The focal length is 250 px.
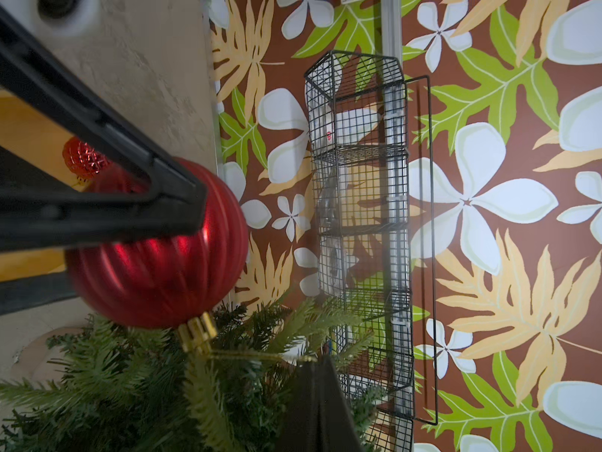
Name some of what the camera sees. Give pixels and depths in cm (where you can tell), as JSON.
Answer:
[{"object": "yellow tray", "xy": [3, 113]}, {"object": "gold string", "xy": [261, 355]}, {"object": "glittery red bauble", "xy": [83, 158], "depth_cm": 32.5}, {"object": "black wire basket", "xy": [363, 234]}, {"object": "ribbed red bauble", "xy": [175, 274], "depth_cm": 7.7}]

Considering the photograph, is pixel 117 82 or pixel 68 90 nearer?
pixel 68 90

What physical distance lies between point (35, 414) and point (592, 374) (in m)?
0.640

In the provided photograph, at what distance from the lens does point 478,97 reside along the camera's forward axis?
384 millimetres

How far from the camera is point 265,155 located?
1.892 feet

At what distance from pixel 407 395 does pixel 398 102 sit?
0.478 metres

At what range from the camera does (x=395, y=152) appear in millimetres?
421

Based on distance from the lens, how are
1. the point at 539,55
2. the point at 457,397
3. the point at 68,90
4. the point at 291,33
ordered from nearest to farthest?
the point at 68,90 < the point at 539,55 < the point at 457,397 < the point at 291,33

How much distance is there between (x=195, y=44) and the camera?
540mm

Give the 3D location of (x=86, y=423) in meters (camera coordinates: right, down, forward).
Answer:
(-0.139, 0.120, 0.174)

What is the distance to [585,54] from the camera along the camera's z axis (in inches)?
12.72

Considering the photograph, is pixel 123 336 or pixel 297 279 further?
pixel 297 279

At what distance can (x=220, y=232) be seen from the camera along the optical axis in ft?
0.281

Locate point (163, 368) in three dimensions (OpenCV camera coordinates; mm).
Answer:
(-95, 92, 182)

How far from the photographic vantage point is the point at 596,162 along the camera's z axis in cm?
32.7

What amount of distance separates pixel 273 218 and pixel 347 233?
0.180m

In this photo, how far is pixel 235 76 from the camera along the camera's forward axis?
0.588 m

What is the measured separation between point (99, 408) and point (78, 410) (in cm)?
4.9
